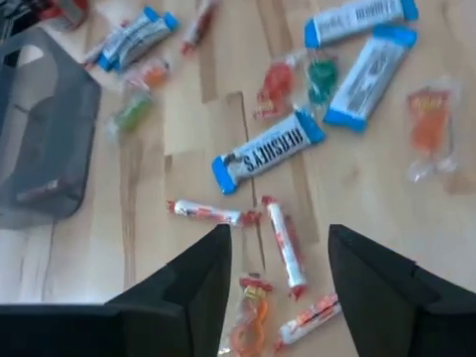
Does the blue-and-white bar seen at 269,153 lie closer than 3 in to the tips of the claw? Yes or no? no
